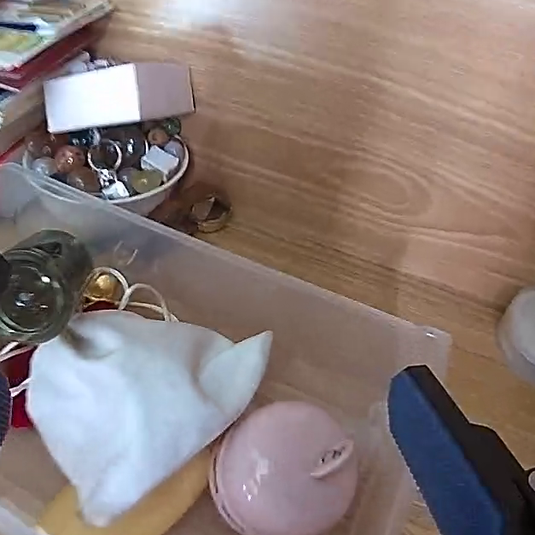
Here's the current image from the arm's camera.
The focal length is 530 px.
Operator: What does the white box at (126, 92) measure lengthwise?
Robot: 9.8 cm.
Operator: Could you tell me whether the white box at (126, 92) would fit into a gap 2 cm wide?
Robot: No.
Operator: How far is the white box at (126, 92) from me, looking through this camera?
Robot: 29.8 cm.
